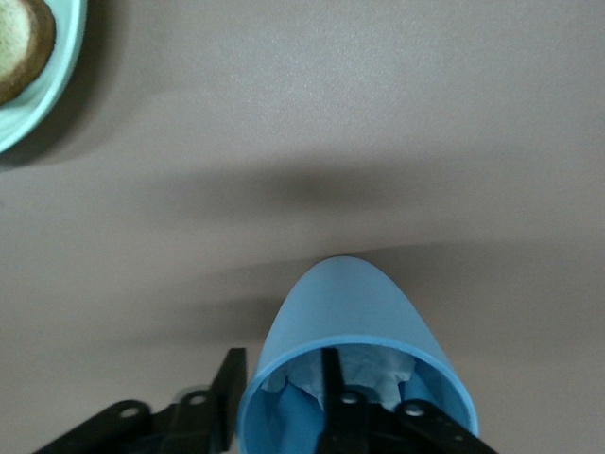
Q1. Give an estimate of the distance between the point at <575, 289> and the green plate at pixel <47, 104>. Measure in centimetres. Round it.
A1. 29cm

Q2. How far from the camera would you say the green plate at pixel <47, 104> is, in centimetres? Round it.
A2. 16cm

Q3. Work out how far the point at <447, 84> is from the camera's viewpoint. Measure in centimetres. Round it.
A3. 18cm

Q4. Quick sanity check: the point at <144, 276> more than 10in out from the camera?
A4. no

